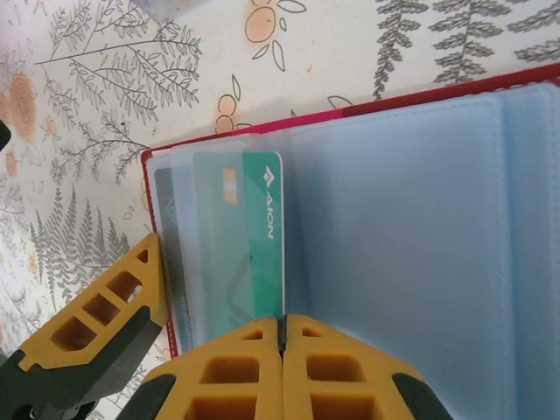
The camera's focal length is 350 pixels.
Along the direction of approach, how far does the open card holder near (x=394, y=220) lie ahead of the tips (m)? 0.011 m
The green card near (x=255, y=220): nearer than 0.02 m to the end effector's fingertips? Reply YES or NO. NO
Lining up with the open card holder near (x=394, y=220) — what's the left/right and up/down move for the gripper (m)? 0.029 m to the right / 0.029 m up
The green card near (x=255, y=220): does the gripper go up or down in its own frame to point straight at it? up
